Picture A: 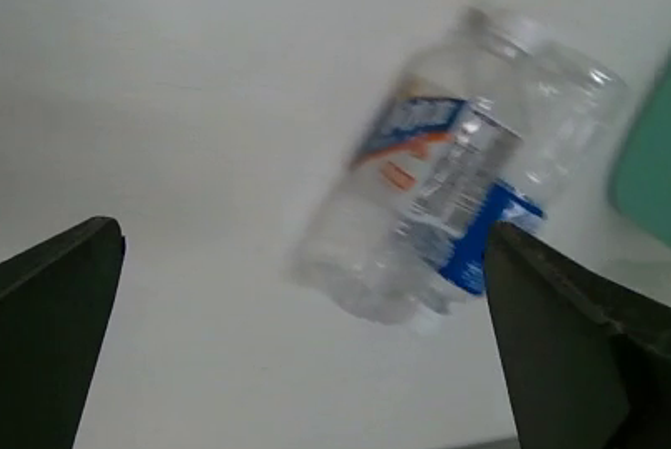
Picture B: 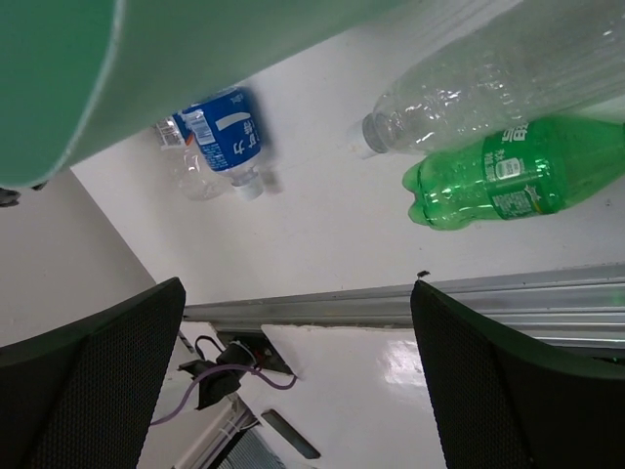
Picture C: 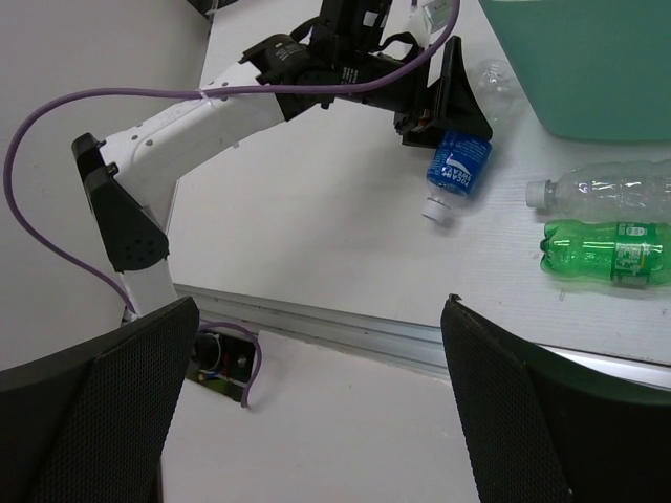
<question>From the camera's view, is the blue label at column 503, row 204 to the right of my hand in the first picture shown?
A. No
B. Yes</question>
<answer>B. Yes</answer>
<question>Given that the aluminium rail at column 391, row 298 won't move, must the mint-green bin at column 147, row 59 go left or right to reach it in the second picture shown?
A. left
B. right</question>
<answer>B. right</answer>
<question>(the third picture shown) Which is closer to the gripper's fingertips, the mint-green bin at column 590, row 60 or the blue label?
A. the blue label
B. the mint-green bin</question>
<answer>B. the mint-green bin</answer>
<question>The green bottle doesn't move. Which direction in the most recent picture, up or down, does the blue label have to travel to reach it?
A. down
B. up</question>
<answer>A. down</answer>
